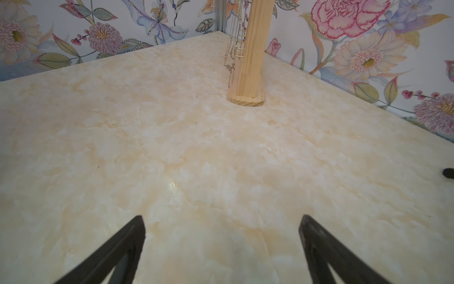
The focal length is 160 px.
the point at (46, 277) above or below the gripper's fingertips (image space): Below
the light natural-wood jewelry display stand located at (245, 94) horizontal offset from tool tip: Right by 5.0 centimeters
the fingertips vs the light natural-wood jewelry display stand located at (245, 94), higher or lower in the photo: Lower
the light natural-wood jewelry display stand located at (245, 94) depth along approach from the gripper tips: 30.3 centimeters
